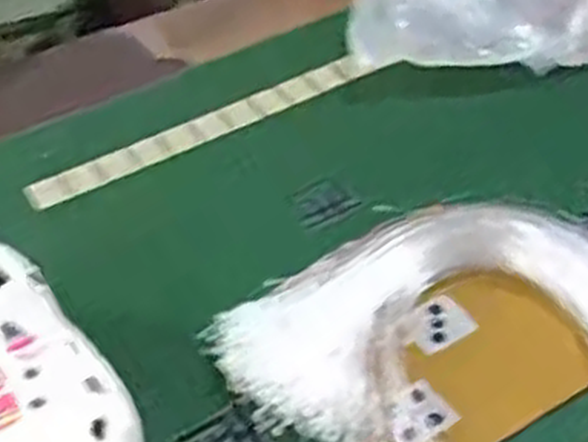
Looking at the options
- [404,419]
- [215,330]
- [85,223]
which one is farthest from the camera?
[85,223]

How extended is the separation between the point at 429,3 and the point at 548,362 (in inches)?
16.23

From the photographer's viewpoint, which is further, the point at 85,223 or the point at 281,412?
the point at 85,223

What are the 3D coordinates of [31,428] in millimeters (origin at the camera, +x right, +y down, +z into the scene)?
(-149, 121, 566)

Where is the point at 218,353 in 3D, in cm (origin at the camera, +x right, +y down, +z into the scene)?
(-5.0, 9.2, 65.7)

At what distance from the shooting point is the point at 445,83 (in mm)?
848

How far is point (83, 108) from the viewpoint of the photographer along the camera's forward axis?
955mm

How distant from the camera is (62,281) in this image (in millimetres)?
787

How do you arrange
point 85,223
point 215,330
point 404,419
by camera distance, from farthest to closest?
point 85,223 → point 215,330 → point 404,419

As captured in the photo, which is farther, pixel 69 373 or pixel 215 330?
pixel 215 330

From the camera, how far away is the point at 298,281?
2.246 feet

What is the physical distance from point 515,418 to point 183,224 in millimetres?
344

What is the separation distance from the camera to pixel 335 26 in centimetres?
94.8

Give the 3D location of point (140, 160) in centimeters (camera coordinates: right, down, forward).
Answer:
(-13.5, -5.5, 87.0)

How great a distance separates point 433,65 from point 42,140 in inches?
14.68

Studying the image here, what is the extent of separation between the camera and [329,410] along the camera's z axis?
60.0cm

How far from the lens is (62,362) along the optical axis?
0.610m

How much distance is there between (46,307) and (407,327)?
0.244 m

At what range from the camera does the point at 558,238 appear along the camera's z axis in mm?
658

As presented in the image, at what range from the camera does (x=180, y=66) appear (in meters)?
0.998

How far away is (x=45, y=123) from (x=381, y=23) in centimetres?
33.5

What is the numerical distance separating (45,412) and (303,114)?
400 mm
